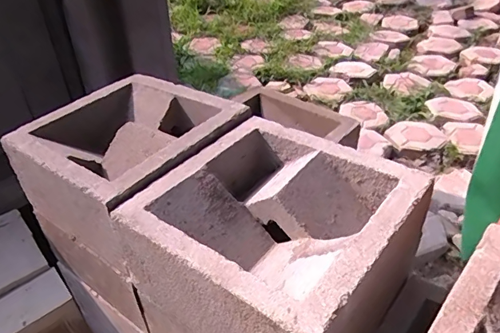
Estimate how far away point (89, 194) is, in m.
0.434
